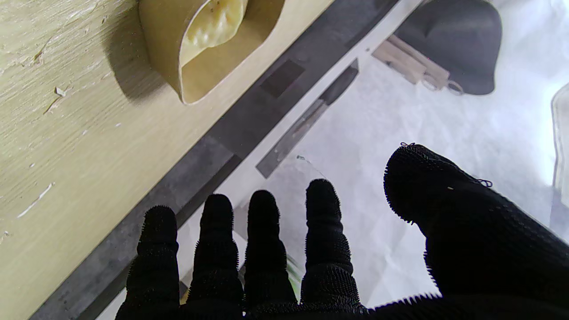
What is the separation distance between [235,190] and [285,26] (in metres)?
0.327

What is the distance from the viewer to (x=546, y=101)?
29.30 inches

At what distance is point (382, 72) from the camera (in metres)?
0.644

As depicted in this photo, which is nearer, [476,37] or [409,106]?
[409,106]

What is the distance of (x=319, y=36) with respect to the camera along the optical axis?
639mm

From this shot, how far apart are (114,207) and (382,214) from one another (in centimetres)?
48.0

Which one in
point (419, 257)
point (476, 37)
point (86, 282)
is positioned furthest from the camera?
point (476, 37)

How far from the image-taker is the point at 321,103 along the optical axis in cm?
56.7

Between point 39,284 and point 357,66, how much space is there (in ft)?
2.418

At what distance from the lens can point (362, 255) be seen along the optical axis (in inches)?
18.22

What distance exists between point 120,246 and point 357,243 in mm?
421

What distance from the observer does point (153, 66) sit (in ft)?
0.701

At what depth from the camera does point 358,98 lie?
23.45 inches

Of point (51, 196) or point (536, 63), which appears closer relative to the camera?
point (51, 196)

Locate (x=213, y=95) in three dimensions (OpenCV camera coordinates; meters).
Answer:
(-0.102, -0.107, 0.394)

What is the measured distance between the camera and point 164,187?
440mm

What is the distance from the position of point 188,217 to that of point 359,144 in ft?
1.284

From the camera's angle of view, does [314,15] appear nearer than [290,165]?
No

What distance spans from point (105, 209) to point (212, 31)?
286 mm

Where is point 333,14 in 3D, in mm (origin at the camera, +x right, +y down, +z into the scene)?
(162, -415, 680)

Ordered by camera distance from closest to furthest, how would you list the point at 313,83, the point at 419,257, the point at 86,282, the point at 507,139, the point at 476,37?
1. the point at 86,282
2. the point at 419,257
3. the point at 313,83
4. the point at 507,139
5. the point at 476,37

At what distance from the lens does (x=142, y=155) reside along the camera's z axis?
0.323 m

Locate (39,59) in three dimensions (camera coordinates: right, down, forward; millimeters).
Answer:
(-135, -59, 136)
